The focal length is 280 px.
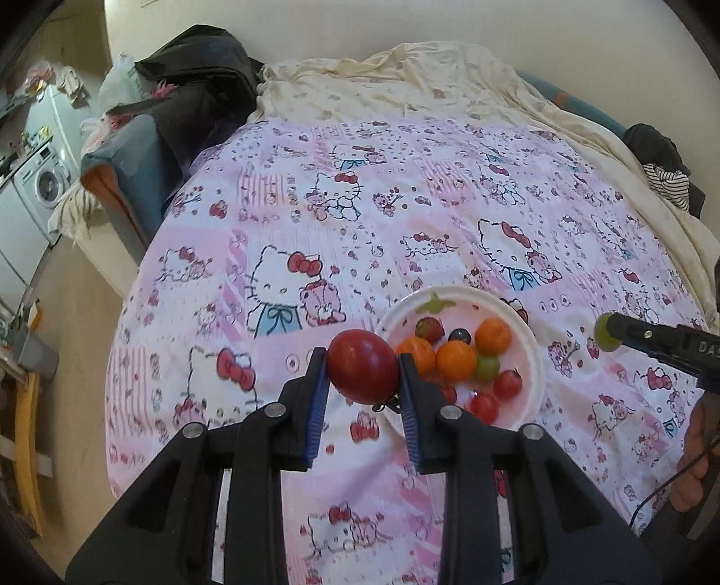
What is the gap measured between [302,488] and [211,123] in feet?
3.126

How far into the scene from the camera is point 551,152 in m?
0.616

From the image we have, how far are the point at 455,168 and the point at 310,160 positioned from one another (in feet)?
0.943

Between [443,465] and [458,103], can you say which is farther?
[458,103]

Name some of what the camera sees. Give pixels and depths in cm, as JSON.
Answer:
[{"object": "green grape", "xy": [488, 366], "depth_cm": 25.9}, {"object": "cream blanket", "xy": [405, 77], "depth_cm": 96.3}, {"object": "pink Hello Kitty cover", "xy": [360, 216], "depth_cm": 40.7}, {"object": "white plate", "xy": [531, 347], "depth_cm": 27.5}, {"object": "strawberry", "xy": [429, 327], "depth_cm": 28.5}, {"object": "dark red plum-like fruit", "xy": [362, 371], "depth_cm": 10.2}]

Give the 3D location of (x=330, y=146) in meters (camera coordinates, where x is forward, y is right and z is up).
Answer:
(0.561, -0.071, 0.321)

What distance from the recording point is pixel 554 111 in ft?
2.329

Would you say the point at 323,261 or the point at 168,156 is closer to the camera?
the point at 323,261

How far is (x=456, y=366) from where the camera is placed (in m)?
0.250

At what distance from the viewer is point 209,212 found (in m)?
0.344

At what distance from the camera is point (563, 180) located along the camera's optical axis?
1.680 feet

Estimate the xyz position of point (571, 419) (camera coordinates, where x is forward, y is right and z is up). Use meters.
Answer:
(0.226, 0.243, -0.151)

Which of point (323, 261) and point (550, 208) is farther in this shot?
point (550, 208)

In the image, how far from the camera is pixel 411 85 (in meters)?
0.942

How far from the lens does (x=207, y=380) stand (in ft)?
0.767

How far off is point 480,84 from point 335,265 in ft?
4.067

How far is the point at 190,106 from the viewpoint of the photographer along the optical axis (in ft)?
1.576

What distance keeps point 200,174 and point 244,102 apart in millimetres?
668
